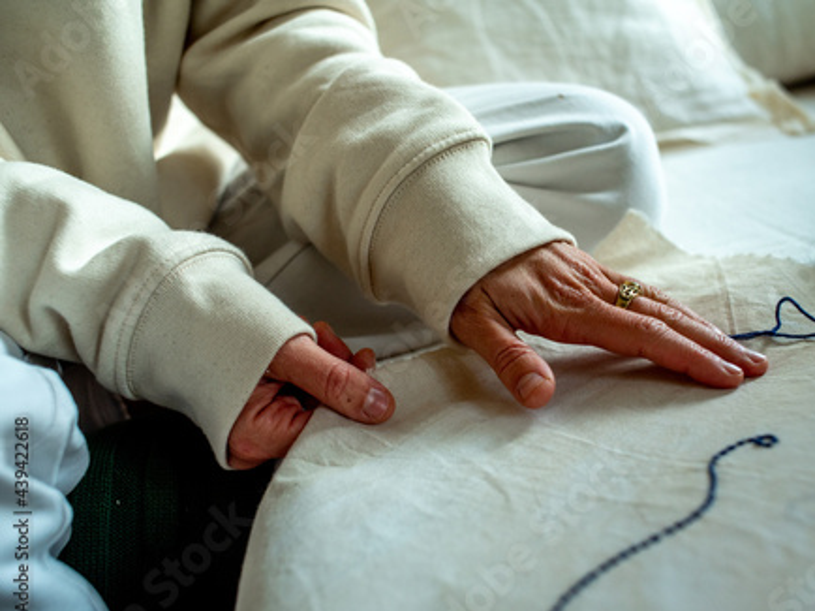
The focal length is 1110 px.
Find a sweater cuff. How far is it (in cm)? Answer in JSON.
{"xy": [207, 343], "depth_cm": 60.9}
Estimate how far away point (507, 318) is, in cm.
62.5
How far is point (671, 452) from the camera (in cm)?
54.4
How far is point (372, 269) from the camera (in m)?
0.687
